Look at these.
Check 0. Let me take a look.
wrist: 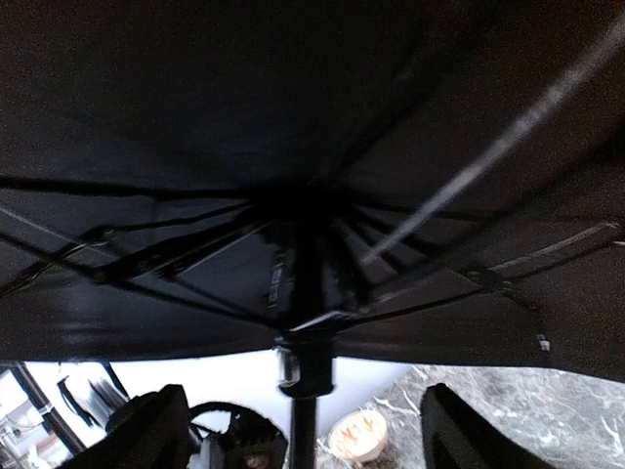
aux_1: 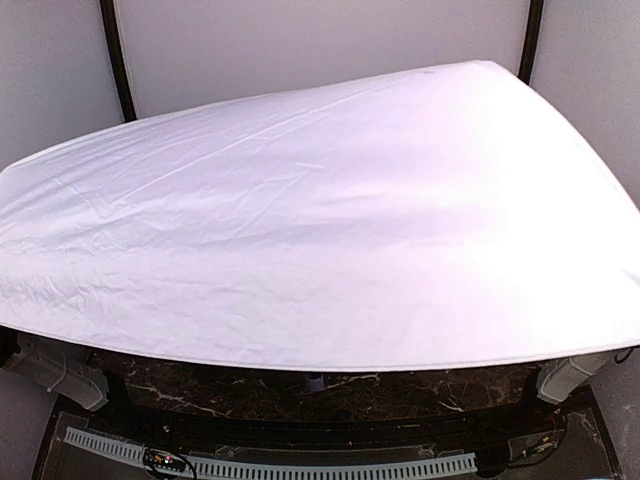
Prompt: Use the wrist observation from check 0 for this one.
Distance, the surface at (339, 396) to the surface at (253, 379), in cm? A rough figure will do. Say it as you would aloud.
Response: twenty-one centimetres

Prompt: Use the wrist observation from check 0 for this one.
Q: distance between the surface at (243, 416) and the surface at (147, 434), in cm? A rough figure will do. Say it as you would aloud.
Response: ten centimetres

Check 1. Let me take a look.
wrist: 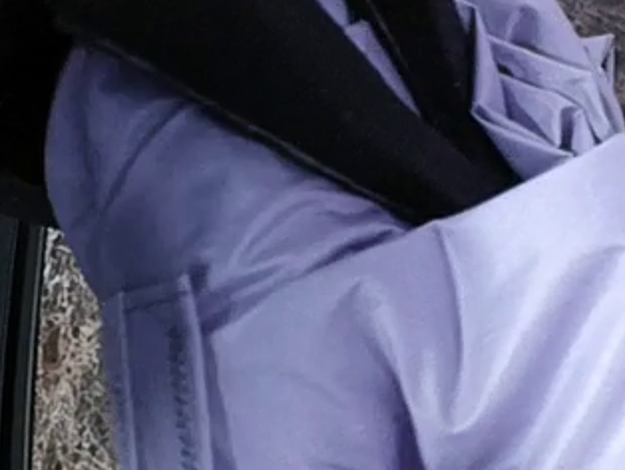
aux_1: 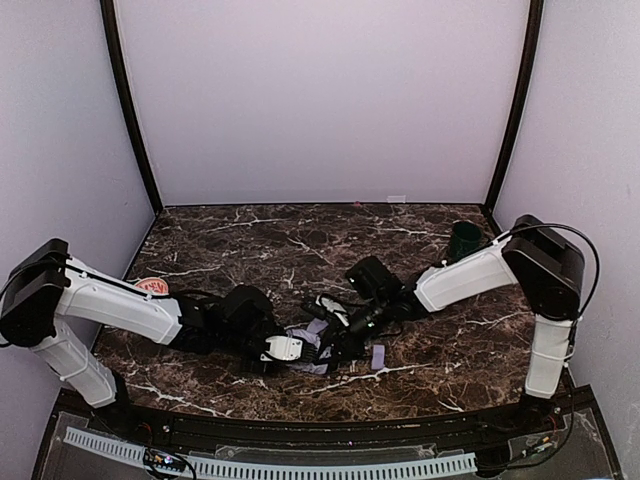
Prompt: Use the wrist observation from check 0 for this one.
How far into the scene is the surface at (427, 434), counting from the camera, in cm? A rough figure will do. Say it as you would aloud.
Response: eight centimetres

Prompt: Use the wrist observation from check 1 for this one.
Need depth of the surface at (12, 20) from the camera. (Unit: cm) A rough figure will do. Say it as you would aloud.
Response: eight centimetres

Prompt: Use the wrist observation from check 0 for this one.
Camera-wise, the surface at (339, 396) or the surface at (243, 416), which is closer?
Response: the surface at (243, 416)

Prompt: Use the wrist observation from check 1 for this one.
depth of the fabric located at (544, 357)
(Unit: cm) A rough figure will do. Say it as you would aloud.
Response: eight centimetres

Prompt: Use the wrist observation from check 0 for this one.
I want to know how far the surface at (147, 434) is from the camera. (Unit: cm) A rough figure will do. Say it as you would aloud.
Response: seven centimetres

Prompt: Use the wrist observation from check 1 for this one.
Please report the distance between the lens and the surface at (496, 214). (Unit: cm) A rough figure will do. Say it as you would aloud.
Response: nine centimetres

